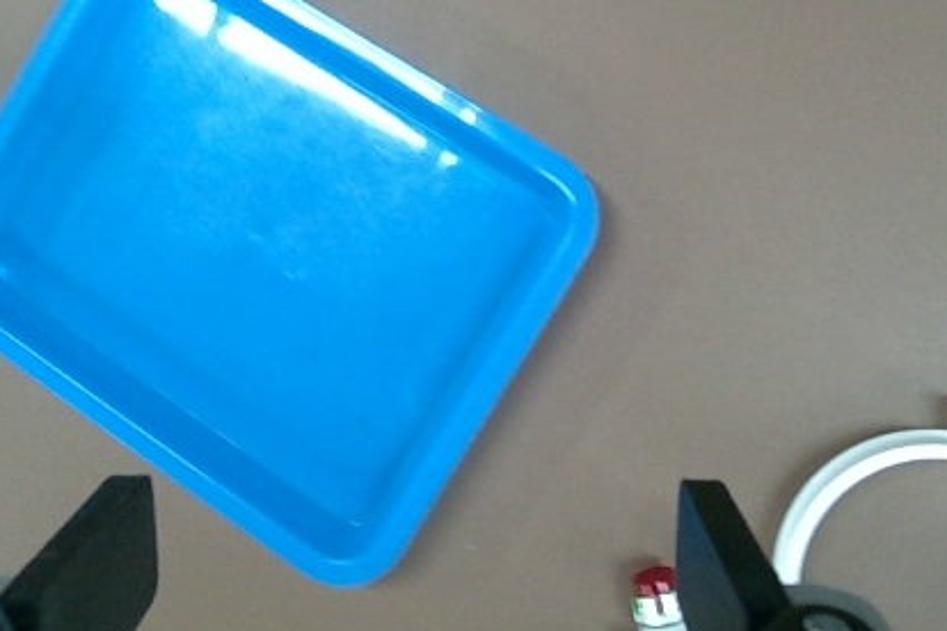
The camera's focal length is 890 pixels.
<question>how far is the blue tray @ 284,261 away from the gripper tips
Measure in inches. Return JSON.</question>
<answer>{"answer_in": 14.4}</answer>
